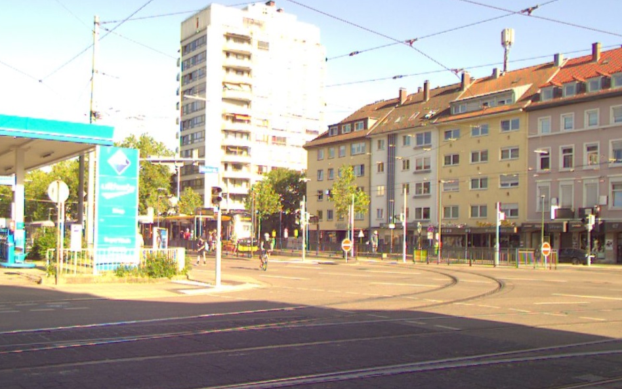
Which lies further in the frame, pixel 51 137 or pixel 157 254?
pixel 51 137

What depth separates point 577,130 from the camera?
6410 centimetres

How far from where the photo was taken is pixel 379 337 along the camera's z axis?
28.3ft

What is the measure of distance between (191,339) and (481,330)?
14.0 ft

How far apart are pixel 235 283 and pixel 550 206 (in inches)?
2069

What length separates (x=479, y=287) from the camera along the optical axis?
59.5 feet

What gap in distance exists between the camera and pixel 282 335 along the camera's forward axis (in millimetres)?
8467

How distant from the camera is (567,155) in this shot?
6455 centimetres

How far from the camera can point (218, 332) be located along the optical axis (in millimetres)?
8457

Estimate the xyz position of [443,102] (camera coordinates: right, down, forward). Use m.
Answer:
(14.70, -10.09, 78.33)

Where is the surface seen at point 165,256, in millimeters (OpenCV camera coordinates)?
(-4478, 1836, 19269)

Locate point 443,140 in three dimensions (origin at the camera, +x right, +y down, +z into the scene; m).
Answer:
(14.19, -5.62, 75.54)

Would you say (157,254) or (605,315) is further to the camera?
(157,254)

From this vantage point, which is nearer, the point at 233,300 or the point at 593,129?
the point at 233,300

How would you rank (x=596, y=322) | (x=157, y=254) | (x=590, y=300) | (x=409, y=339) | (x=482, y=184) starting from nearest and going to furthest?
(x=409, y=339) → (x=596, y=322) → (x=590, y=300) → (x=157, y=254) → (x=482, y=184)

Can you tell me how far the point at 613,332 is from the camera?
10515mm

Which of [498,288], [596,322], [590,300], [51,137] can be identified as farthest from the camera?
[51,137]

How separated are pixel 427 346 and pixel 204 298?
22.0 ft

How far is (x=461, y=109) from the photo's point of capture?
7378 cm

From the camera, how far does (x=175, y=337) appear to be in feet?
26.5

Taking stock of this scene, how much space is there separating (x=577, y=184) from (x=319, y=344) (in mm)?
60764

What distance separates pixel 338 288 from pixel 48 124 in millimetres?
12224

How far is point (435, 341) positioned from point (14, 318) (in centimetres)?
627
